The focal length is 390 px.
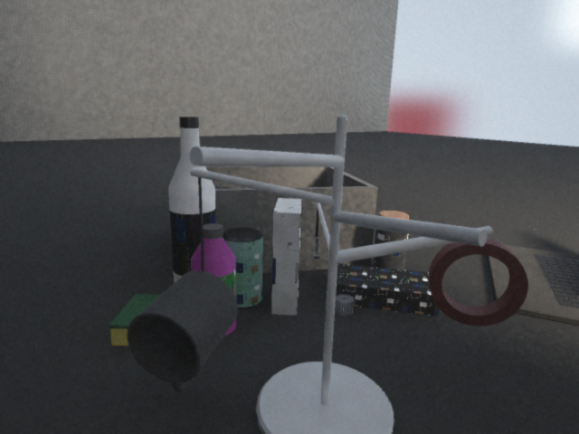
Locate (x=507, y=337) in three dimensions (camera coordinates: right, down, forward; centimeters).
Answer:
(32.4, 17.9, 57.9)

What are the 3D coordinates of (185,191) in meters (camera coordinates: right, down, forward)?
(-0.166, -0.041, 0.619)

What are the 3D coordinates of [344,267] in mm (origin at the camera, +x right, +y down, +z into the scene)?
(101, 93, 723)

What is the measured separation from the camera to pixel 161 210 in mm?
1214

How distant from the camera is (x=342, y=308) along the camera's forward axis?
624 millimetres

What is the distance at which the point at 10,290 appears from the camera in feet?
2.227

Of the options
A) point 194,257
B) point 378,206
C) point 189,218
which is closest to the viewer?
point 194,257

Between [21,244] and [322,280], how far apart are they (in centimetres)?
69.7

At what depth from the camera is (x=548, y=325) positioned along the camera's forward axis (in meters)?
0.614

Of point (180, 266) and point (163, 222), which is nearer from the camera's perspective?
point (180, 266)

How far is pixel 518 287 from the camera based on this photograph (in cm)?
43.6

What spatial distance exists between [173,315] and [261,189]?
141mm

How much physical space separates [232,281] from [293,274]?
10.1cm

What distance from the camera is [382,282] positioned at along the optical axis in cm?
66.3

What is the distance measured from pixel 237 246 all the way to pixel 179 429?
0.270 meters

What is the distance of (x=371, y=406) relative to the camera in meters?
0.419

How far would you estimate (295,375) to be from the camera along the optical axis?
0.463m

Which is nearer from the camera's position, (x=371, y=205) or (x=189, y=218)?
(x=189, y=218)

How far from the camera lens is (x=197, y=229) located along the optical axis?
2.095 ft

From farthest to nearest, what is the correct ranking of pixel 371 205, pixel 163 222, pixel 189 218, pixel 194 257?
pixel 163 222
pixel 371 205
pixel 189 218
pixel 194 257

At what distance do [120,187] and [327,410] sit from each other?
4.408ft
